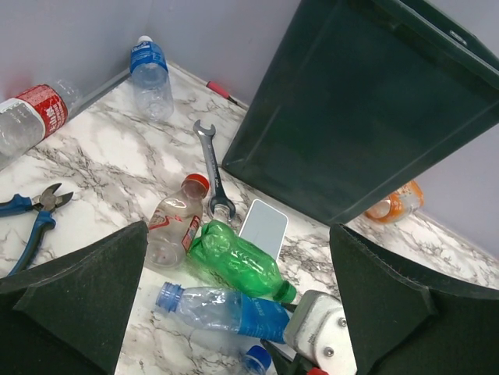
Question: Reading across the image the way English is read, which one comes later, the blue cap at [170, 293] or the green bottle at [248, 269]? Return JSON.
Answer: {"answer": "the green bottle"}

Question: If the blue cap at [170, 293] started tipping sideways toward the green bottle at [248, 269], which side of the blue cap at [170, 293], right or left as the camera sees it, would need a brace? Return JSON.
Answer: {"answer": "right"}

